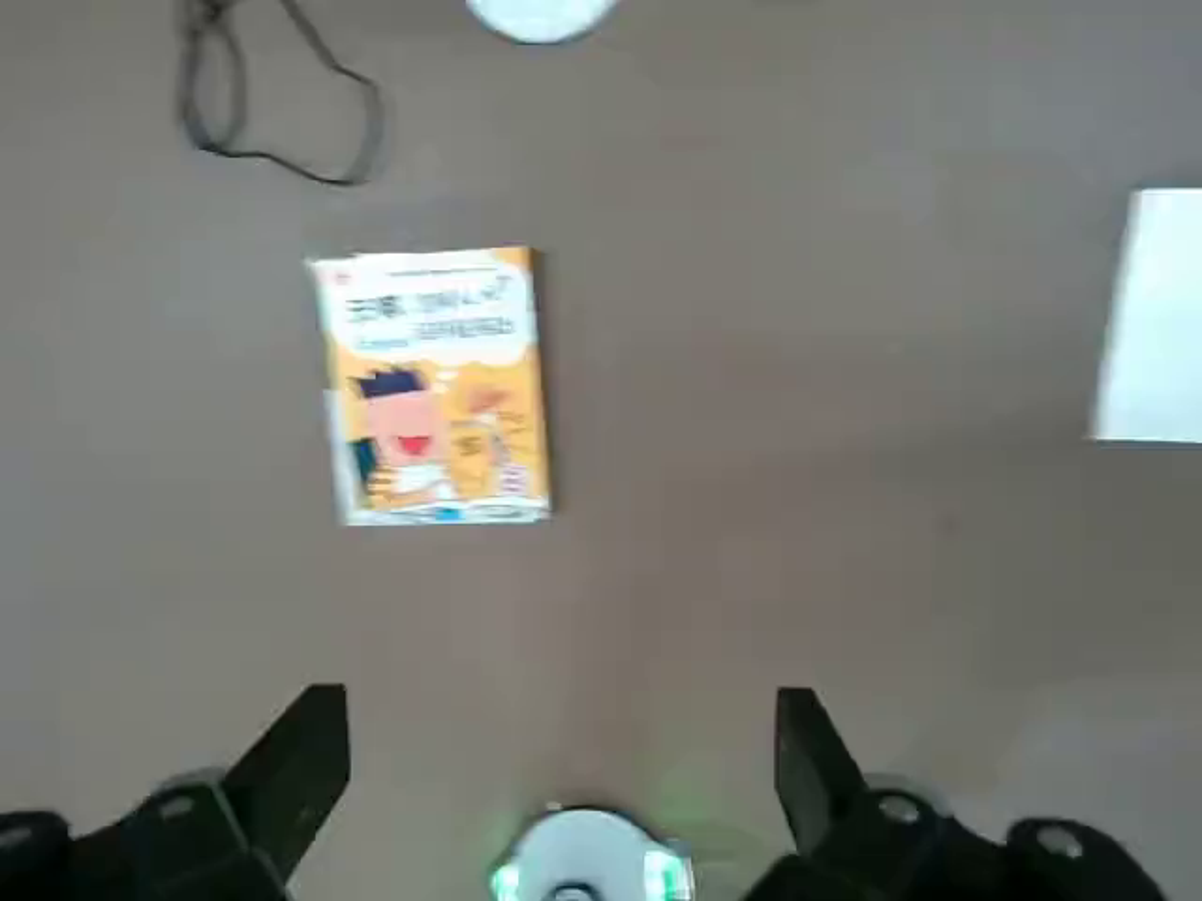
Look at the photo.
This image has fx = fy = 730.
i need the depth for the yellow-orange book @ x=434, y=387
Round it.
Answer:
Around 63 centimetres.
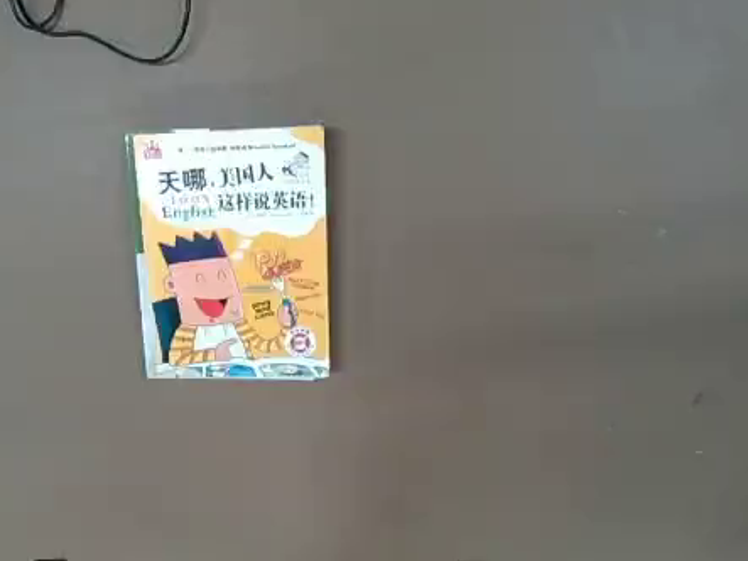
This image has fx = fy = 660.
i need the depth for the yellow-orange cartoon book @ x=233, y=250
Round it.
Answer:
Around 62 centimetres.
